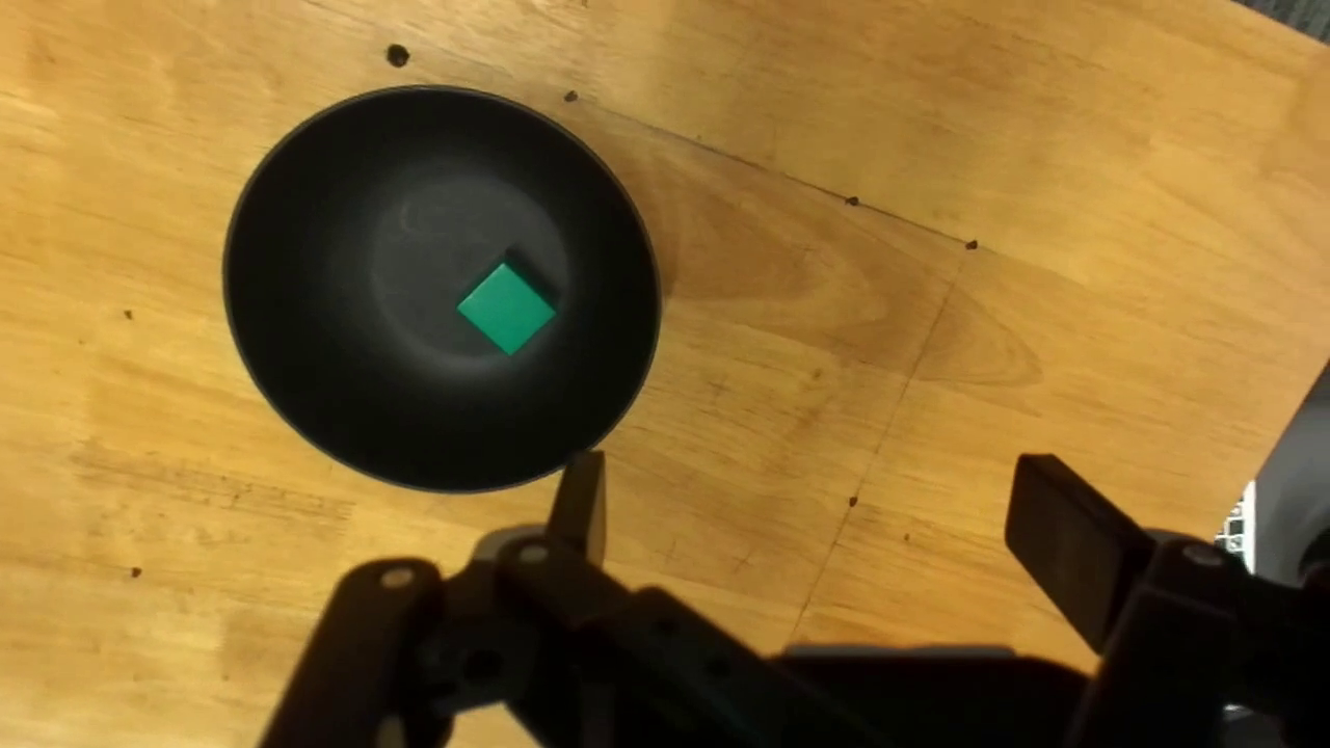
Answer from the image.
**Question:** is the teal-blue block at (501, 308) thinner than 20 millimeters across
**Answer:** nope

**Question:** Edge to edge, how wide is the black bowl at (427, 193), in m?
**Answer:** approx. 0.170 meters

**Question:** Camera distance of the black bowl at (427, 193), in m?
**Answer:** approx. 0.349 meters

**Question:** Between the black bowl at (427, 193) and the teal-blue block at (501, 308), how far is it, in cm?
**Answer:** approx. 6.3 centimeters

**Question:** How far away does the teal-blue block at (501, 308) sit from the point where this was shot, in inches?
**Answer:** approx. 13.7 inches

